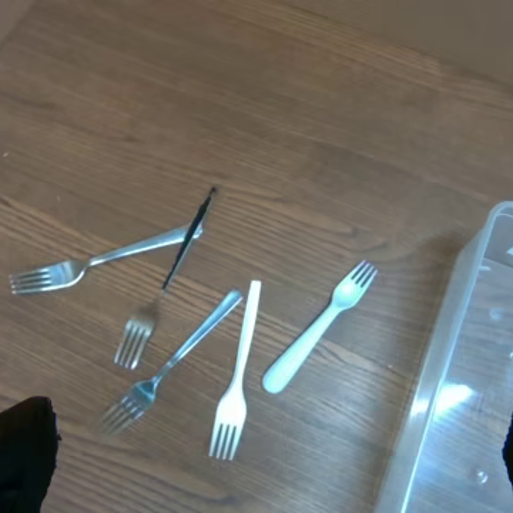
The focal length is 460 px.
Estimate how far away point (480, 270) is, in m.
0.482
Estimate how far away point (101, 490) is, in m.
0.404
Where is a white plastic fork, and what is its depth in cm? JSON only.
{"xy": [354, 285], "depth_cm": 46.9}
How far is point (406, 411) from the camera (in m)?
0.436
